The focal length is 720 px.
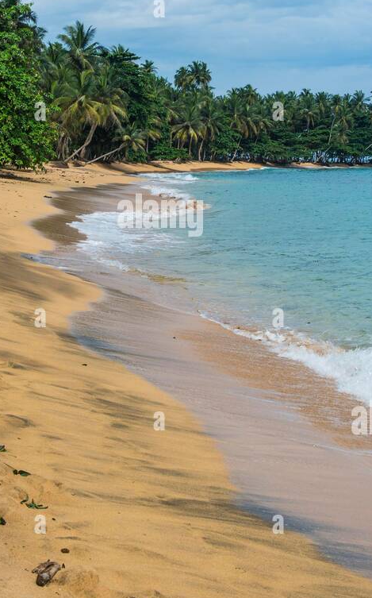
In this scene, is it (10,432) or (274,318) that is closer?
(10,432)

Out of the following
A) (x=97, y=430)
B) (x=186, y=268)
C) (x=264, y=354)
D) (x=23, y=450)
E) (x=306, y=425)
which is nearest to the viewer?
(x=23, y=450)

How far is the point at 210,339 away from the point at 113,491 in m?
6.55

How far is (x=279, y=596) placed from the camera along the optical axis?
413cm

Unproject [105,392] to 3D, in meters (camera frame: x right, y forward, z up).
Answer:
(-0.84, 7.60, -0.97)

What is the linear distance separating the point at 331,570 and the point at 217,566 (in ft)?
2.64

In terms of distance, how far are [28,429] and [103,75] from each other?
7000cm

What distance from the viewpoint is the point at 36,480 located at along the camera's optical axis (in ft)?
15.9

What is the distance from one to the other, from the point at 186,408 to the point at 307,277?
39.5 feet

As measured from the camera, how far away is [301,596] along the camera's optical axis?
13.8ft

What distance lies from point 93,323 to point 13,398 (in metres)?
4.74

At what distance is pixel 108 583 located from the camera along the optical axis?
382 centimetres

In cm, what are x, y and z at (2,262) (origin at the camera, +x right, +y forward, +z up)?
(-357, 1394, 71)

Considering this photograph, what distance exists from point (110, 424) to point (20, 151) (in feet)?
110

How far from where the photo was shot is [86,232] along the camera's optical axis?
24857mm

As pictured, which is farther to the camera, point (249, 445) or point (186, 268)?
point (186, 268)

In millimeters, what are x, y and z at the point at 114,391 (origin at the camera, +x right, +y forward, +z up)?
(-760, 7721, -978)

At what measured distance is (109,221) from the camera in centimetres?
2992

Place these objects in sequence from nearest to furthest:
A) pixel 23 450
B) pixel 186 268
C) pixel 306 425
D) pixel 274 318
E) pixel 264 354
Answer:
pixel 23 450
pixel 306 425
pixel 264 354
pixel 274 318
pixel 186 268

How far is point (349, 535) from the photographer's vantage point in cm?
531

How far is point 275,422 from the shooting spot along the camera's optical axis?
25.5 feet

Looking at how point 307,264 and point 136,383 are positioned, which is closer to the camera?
point 136,383

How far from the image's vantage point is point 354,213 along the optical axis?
146 feet
